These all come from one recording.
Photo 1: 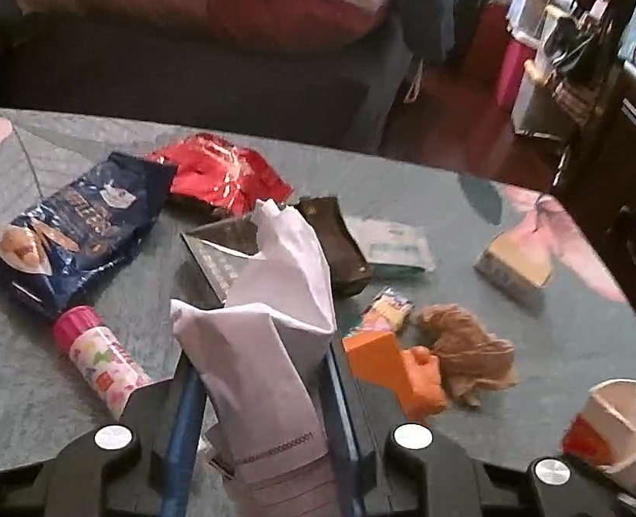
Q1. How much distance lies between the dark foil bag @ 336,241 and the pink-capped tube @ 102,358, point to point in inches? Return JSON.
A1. {"result_in": 5.4}

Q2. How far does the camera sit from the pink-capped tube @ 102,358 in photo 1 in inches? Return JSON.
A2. {"result_in": 6.9}

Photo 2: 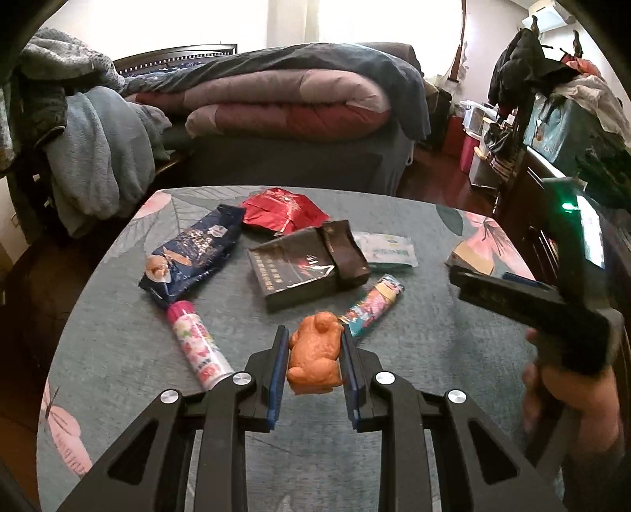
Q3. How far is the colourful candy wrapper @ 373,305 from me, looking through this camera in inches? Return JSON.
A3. {"result_in": 7.2}

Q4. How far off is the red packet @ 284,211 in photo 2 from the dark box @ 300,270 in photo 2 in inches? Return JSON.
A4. {"result_in": 3.5}

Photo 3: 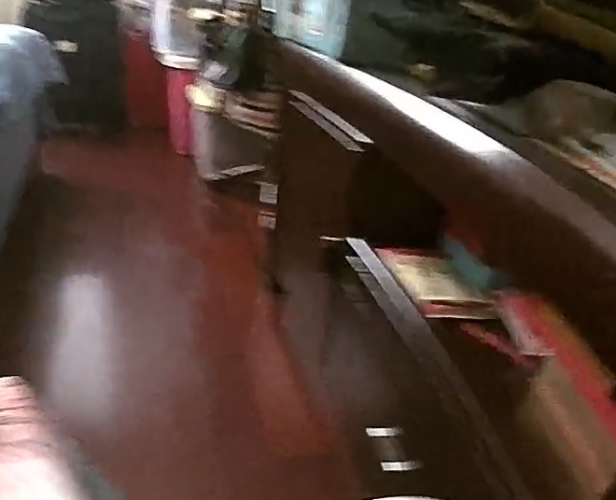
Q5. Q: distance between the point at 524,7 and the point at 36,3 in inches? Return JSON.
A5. {"result_in": 92.7}

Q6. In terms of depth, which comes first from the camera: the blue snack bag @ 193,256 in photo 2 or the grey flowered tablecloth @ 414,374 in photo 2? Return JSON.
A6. {"result": "grey flowered tablecloth"}

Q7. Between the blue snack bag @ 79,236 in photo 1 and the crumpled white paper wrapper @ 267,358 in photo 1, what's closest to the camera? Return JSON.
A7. {"result": "crumpled white paper wrapper"}

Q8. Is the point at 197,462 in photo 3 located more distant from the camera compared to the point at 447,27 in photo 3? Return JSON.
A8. {"result": true}

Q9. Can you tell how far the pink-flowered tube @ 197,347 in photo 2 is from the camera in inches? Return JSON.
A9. {"result_in": 5.4}

